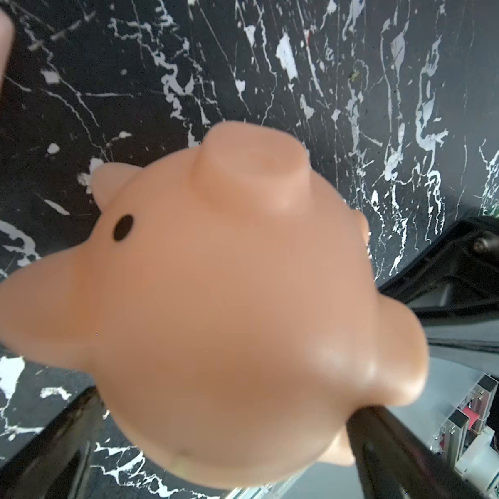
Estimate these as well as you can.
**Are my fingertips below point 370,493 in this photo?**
no

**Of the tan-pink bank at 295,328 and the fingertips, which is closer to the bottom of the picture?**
the fingertips

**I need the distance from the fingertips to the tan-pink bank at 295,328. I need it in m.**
around 0.046m

